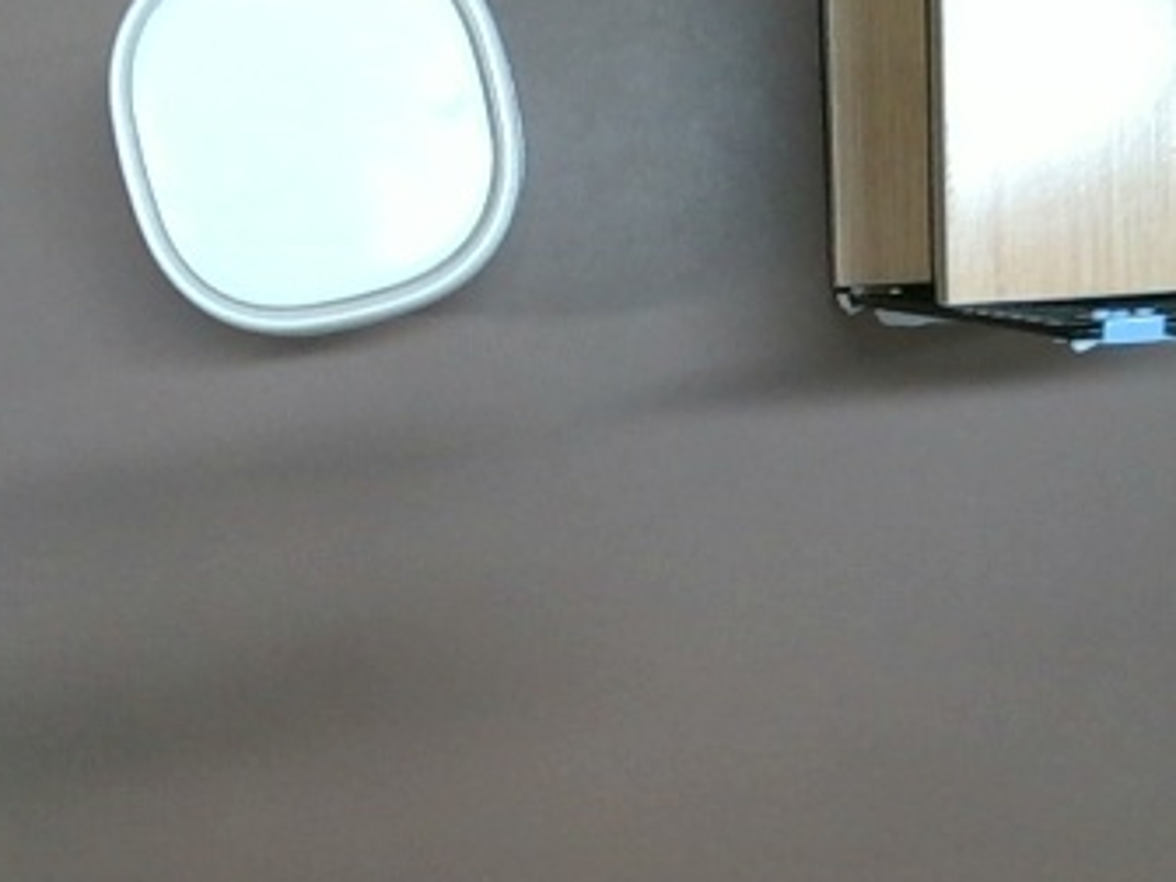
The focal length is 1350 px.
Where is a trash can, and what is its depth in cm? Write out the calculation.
Position in the image: (320, 131)
Edge pixels: (119, 170), (512, 83)
Size in pixels = √((512 − 119)² + (170 − 83)²) = 403 px
Real size ≈ 13.3 cm
Distance from the camera = focal length × real size / size in pixels = 1350 × 13.3 / 403 = 44.6 cm
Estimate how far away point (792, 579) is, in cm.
60.8
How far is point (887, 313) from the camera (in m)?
0.54
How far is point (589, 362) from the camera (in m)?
0.59
